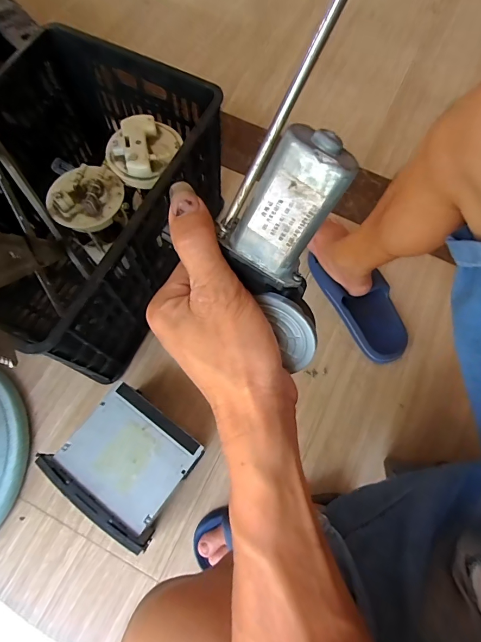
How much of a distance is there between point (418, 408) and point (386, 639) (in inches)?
20.22

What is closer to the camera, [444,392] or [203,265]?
[203,265]

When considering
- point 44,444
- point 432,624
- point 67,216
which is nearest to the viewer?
point 432,624

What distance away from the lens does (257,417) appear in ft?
0.623

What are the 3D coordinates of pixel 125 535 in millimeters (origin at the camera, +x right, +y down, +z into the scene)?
(-163, 304, 516)

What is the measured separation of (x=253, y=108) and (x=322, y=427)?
94.6 centimetres

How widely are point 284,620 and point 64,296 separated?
2.317ft

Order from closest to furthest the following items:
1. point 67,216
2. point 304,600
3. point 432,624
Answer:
point 304,600 < point 432,624 < point 67,216

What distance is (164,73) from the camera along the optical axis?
0.589 meters

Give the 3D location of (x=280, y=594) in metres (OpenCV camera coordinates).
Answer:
(0.020, 0.133, 0.177)

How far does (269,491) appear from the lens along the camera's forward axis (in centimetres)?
18.6

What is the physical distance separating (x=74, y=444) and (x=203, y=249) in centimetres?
48.8

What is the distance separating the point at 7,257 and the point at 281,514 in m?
0.377

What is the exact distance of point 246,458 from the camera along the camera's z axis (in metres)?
0.188

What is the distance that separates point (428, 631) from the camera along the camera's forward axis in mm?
252

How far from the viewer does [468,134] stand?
31.7 cm

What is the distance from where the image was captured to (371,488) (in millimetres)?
367

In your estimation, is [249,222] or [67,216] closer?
[249,222]

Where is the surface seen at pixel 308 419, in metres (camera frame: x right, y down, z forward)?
(0.130, 0.189, 0.697)

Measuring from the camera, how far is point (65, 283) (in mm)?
745

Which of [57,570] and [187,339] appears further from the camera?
[57,570]

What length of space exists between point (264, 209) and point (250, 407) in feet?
0.331

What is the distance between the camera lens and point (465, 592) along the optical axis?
28.1 centimetres
